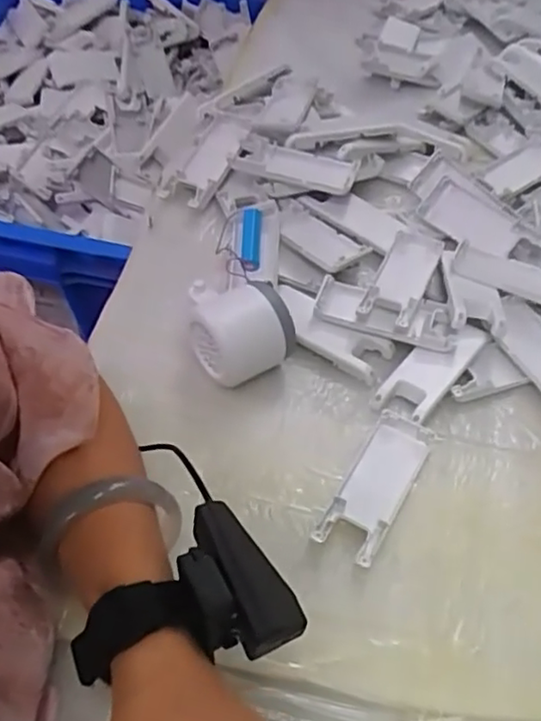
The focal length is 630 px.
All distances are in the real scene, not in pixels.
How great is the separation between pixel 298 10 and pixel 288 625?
2.386 ft

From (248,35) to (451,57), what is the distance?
25.5cm

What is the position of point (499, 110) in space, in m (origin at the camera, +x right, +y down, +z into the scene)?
(0.222, -0.239, 0.632)

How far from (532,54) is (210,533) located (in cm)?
63.7

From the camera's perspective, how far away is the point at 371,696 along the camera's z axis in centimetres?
32.0

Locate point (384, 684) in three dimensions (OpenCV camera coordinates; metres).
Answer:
(0.062, 0.176, 0.323)

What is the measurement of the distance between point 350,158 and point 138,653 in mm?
432

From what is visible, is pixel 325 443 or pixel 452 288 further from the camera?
pixel 452 288

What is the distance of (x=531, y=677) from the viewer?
0.324 meters

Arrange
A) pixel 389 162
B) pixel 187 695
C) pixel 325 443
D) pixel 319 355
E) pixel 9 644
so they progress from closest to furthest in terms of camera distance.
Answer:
pixel 187 695 → pixel 9 644 → pixel 325 443 → pixel 319 355 → pixel 389 162

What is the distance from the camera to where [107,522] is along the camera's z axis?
30.1 cm

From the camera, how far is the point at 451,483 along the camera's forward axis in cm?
39.4

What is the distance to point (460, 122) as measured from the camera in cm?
62.4

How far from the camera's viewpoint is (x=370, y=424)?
418 mm

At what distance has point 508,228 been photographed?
504 millimetres

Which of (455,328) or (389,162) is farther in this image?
(389,162)

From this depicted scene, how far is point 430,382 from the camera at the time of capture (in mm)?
432

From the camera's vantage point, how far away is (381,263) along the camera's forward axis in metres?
0.513

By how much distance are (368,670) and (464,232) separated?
1.150 ft

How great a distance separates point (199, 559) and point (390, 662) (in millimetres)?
135

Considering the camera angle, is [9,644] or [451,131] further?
[451,131]

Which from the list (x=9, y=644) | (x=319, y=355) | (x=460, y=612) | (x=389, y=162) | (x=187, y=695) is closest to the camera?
(x=187, y=695)

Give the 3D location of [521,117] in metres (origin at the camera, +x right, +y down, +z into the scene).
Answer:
(0.242, -0.231, 0.625)
